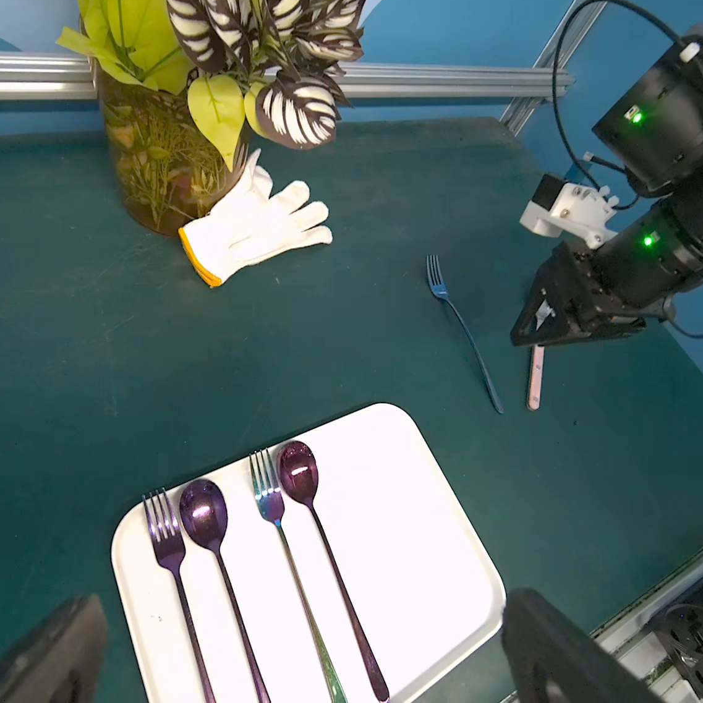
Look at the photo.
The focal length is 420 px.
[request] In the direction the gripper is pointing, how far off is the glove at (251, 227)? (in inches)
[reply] 17.0 in
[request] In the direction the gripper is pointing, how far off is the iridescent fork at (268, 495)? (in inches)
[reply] 8.6 in
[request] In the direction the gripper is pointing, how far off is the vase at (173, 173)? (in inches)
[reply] 15.2 in
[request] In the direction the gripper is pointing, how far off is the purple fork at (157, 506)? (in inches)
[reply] 7.7 in
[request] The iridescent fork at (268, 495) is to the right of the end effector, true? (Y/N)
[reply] N
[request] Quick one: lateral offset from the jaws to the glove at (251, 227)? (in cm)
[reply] left: 6.0 cm
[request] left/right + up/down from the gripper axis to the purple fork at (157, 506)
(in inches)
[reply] left: 4.8 in, down: 6.7 in
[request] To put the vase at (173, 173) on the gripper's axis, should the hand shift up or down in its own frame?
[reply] up
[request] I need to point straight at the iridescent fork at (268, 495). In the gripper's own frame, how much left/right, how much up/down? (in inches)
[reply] left: 1.2 in, down: 7.1 in
